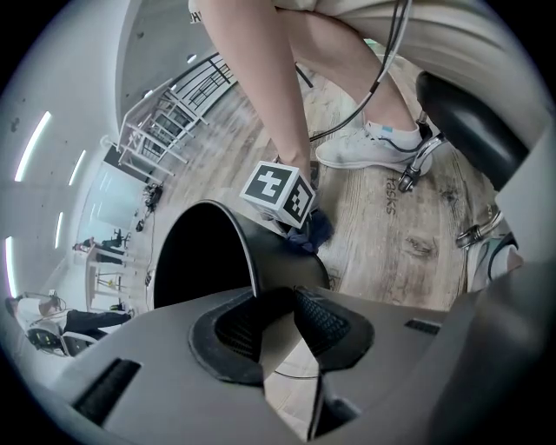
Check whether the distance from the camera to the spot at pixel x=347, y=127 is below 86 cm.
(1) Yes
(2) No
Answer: 1
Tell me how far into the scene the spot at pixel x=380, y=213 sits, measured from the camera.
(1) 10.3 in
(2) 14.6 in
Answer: 1
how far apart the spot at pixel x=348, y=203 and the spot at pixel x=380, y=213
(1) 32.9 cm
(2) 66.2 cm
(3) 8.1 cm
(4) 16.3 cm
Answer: 3
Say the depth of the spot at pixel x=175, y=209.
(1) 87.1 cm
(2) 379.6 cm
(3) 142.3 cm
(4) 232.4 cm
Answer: 1
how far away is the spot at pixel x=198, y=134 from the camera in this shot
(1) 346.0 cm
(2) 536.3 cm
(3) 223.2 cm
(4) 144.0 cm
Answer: 4
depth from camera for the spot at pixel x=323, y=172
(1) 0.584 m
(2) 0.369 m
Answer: 2
